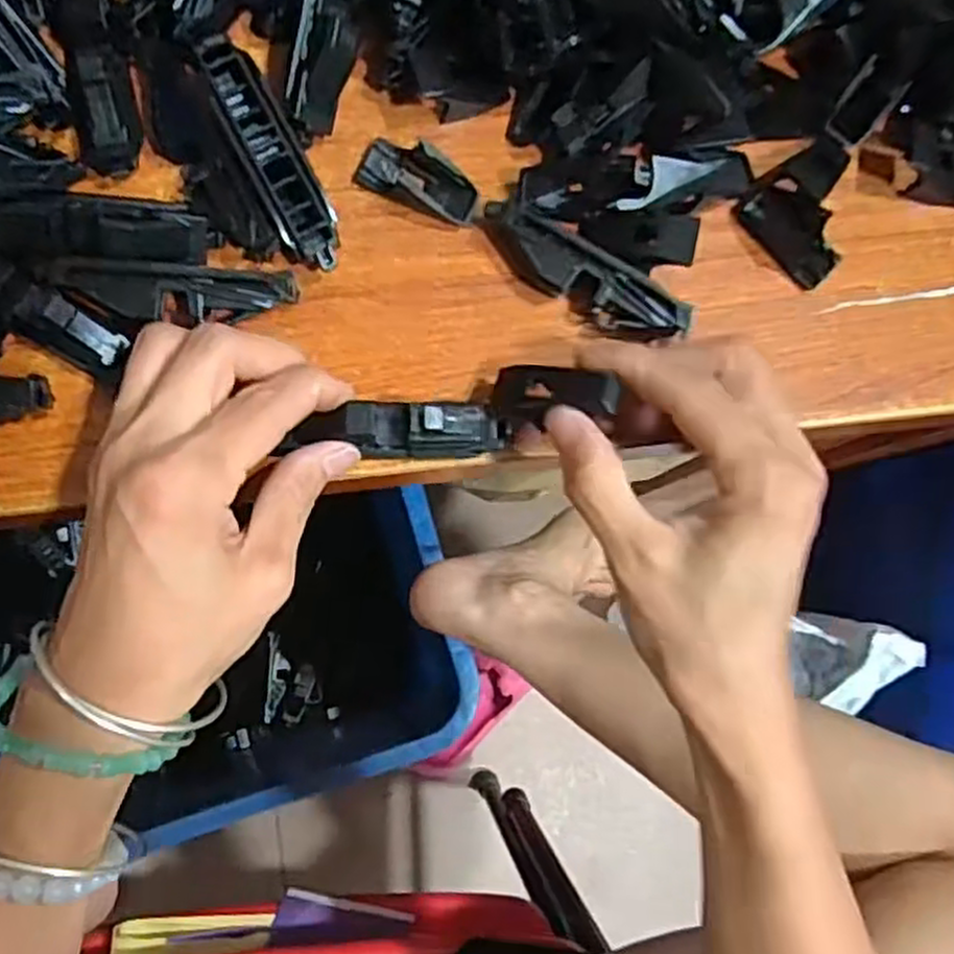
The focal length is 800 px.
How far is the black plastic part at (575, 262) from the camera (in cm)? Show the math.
Opposite edges: (483, 213), (686, 333)
Physical size ≈ 8.3 cm
Size in the image = √((686 − 483)² + (333 − 213)²) = 236 px
Depth = focal length × physical size / size in the image = 800 × 8.3 / 236 = 28.1 cm
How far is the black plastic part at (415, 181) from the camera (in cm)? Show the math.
Opposite edges: (364, 153), (478, 200)
Physical size ≈ 4.3 cm
Size in the image = √((478 − 364)² + (200 − 153)²) = 123 px
Depth = focal length × physical size / size in the image = 800 × 4.3 / 123 = 28.0 cm
